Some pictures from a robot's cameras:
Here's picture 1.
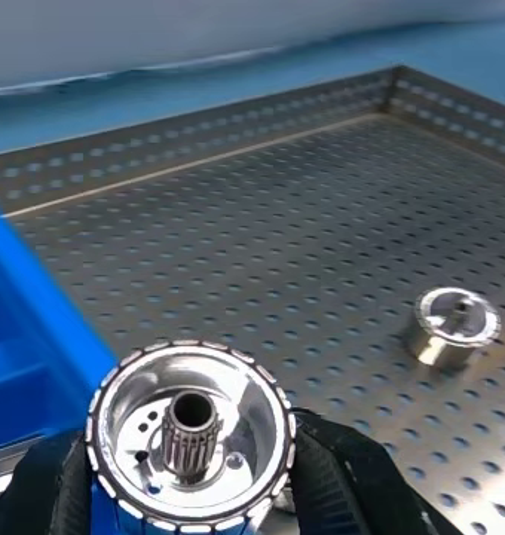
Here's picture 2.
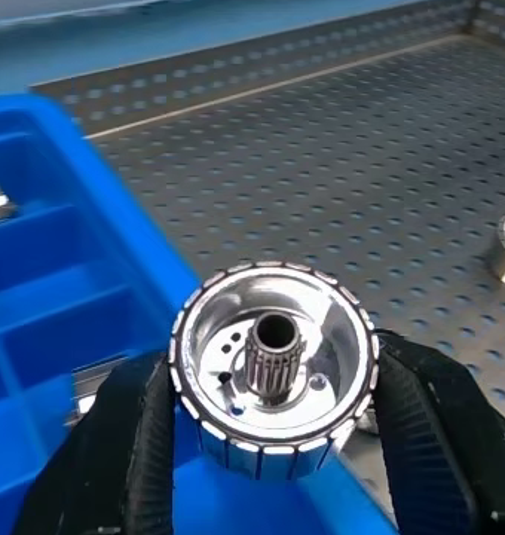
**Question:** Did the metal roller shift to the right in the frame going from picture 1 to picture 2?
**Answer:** Yes.

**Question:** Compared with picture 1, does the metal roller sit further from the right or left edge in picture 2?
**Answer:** Left.

